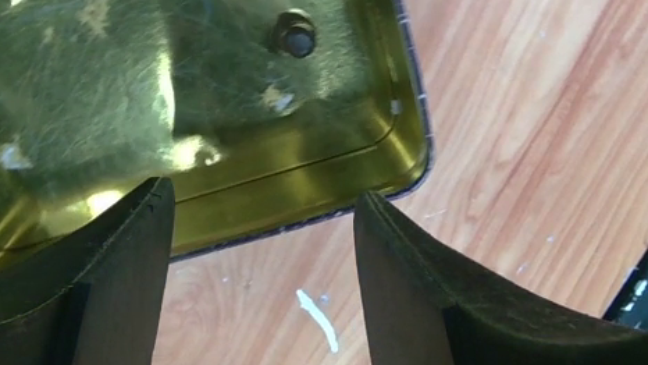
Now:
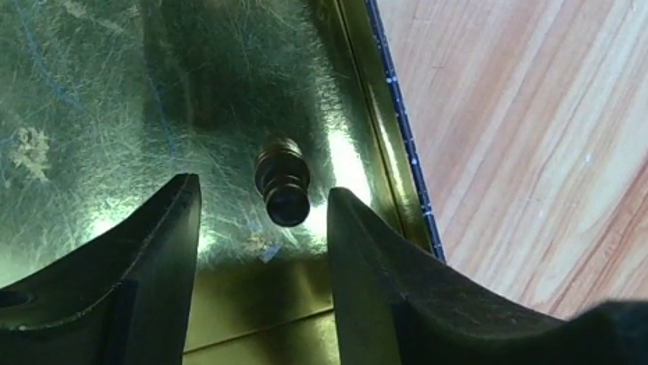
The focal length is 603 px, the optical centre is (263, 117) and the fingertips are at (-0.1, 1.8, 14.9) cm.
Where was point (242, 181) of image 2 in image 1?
[262, 40]
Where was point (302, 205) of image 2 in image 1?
[309, 43]
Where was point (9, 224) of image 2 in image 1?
[73, 74]
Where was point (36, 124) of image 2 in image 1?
out of view
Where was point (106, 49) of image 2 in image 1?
out of view
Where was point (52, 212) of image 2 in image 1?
[108, 63]
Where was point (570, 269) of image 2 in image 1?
[530, 131]
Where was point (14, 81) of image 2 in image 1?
out of view
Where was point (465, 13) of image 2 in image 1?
out of view
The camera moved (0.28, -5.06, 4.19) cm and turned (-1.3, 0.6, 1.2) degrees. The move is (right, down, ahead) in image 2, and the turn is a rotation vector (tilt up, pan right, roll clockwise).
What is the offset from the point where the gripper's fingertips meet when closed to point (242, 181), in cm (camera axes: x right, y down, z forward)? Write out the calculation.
In image 1: (262, 40)
Lens distortion: small
Without the rotation = (262, 40) rotated by (1.3, -0.6, -1.2) degrees = (254, 26)
Shift in y = 26 - 181 = -155 px
Pixels from centre = 26 - 117 = -91 px
Depth = (focal length * move down - pixels from centre * move ahead) / shift = (603 * (-5.06) - (-91) * 4.19) / (-155) = (-3051.18 - (-381.29)) / (-155) = -2669.89 / (-155) = 17.2 cm
Right of the camera = (x - centre x) * depth / focal length = (242 - 263) * 17.2 / 603 = -0.6 cm
Down from the camera = (y - centre y) * depth / focal length = (181 - 117) * 17.2 / 603 = 1.8 cm
Offset = (right, down, depth) - fingertips = (-0.6, 1.8, 17.2) - (-0.1, 1.8, 14.9) = (-0.5, 0.0, 2.3) cm
Between the fingers? maybe
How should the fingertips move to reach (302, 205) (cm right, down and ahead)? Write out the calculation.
In image 1: (309, 43)
Lens distortion: small
Without the rotation = (309, 43) rotated by (1.3, -0.6, -1.2) degrees = (301, 28)
Shift in y = 28 - 205 = -177 px
Pixels from centre = 28 - 117 = -89 px
Depth = (focal length * move down - pixels from centre * move ahead) / shift = (603 * (-5.06) - (-89) * 4.19) / (-177) = (-3051.18 - (-372.91)) / (-177) = -2678.27 / (-177) = 15.1 cm
Right of the camera = (x - centre x) * depth / focal length = (302 - 263) * 15.1 / 603 = 1.0 cm
Down from the camera = (y - centre y) * depth / focal length = (205 - 117) * 15.1 / 603 = 2.2 cm
Offset = (right, down, depth) - fingertips = (1.0, 2.2, 15.1) - (-0.1, 1.8, 14.9) = (1.1, 0.4, 0.2) cm
Between the fingers? yes
